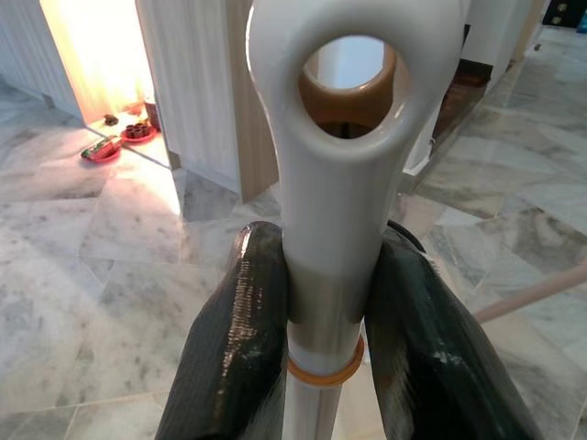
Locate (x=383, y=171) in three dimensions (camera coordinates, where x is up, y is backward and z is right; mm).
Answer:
(8, -62, 14)

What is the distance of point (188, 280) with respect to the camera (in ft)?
3.456

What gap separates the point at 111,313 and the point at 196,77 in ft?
2.350

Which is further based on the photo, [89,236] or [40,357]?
[89,236]

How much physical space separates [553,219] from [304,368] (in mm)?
1515

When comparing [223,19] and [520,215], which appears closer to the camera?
[223,19]

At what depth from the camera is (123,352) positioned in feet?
2.900

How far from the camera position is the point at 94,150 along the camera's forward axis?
1529 millimetres

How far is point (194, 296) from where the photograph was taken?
1.008 metres

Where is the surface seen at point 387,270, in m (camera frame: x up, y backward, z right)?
(-0.011, -0.078, 0.018)

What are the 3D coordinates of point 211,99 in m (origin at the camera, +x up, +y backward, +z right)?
(0.365, -1.139, -0.268)

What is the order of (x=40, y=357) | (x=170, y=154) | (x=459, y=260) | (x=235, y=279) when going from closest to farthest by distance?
(x=235, y=279) → (x=40, y=357) → (x=459, y=260) → (x=170, y=154)

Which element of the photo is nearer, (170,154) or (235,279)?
(235,279)

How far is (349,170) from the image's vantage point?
6.0 cm

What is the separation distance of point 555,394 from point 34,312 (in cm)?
127.5

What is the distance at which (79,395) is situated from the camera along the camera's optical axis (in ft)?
2.668

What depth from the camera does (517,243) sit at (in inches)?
47.76

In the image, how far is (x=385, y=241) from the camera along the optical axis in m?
0.084

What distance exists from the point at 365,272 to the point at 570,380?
1056 mm

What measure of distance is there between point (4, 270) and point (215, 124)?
744mm

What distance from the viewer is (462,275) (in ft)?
3.583

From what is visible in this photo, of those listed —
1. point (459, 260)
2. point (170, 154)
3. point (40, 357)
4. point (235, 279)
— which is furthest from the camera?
point (170, 154)

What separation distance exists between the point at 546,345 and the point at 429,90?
1098mm
